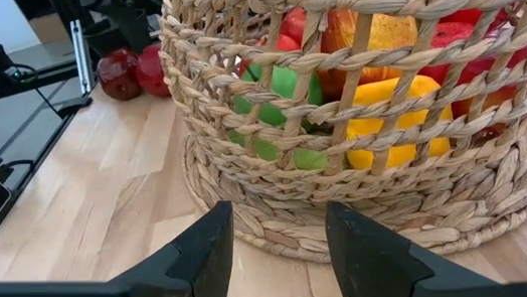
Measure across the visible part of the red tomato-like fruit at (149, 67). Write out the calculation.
Actual size ~ 7.4 cm
Opposite edges: (146, 47), (155, 95)
Apparent size = sqrt((155 - 146)**2 + (95 - 47)**2) = 49 px
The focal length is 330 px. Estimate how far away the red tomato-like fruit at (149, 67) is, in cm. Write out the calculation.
Depth = focal length * actual size / apparent size = 330 * 7.4 / 49 = 49.8 cm
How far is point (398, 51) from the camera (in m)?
0.13
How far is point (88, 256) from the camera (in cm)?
30.6
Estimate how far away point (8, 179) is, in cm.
41.9
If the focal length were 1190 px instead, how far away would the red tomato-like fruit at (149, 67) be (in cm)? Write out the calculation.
Depth = focal length * actual size / apparent size = 1190 * 7.4 / 49 = 179.7 cm
